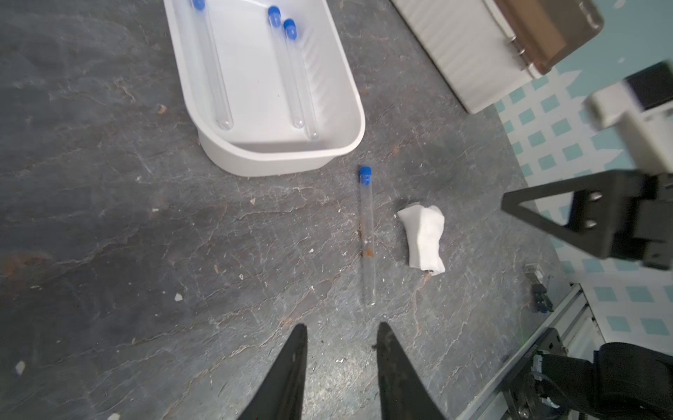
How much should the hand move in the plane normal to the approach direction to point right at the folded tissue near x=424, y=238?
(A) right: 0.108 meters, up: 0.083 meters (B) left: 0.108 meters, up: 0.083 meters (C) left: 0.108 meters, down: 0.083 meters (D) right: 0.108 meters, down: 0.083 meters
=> (D)
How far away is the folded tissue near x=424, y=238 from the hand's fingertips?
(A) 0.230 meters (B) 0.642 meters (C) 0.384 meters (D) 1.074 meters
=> (A)
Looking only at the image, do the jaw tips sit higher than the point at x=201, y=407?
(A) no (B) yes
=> (B)
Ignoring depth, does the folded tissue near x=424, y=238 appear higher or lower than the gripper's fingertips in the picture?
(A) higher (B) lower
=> (A)
